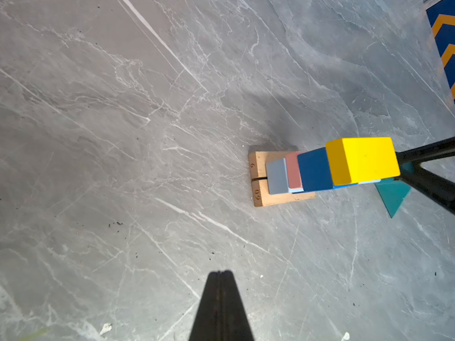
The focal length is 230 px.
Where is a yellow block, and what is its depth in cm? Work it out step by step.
Position in the image: (362, 158)
Opposite edges: (359, 138), (366, 180)
Span in pixels = sqrt((366 - 359)**2 + (180 - 138)**2) = 43 px
Actual span ~ 2.9 cm
Depth = focal length * actual span / span in pixels = 230 * 2.9 / 43 = 15.5 cm
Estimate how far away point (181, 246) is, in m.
0.20
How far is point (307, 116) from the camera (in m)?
0.31
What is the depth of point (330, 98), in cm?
33.4
